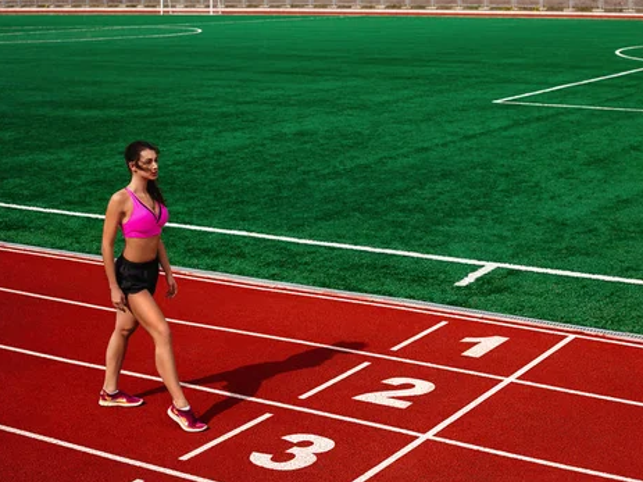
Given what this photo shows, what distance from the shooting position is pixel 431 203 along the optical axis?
45.5 ft

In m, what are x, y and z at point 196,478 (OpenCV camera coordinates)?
(-0.69, 1.30, 6.49)

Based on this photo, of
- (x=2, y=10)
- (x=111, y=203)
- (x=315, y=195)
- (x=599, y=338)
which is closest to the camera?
(x=111, y=203)

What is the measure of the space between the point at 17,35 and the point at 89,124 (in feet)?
88.2

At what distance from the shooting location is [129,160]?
7057 mm

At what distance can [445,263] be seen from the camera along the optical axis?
11192mm

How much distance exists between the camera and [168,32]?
1842 inches

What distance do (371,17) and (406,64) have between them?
1153 inches

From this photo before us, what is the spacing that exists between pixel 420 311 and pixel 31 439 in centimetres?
362

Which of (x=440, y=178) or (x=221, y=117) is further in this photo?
(x=221, y=117)

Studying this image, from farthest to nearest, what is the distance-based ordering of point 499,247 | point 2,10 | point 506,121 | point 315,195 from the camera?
point 2,10 → point 506,121 → point 315,195 → point 499,247

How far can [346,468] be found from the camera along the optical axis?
658 cm

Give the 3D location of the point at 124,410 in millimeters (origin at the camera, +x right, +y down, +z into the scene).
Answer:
(-1260, 1083, 7560)

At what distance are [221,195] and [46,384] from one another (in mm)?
6674

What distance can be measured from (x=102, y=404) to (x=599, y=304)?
434 cm

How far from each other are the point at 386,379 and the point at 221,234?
4872 mm

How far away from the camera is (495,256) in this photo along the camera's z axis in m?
11.4

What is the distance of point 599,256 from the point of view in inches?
448

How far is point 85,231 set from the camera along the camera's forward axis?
1283 cm

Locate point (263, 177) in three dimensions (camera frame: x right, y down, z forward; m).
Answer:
(-0.77, -0.85, 15.63)

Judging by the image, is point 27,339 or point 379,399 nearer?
point 379,399

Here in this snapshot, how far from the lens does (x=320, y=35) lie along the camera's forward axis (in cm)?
4321
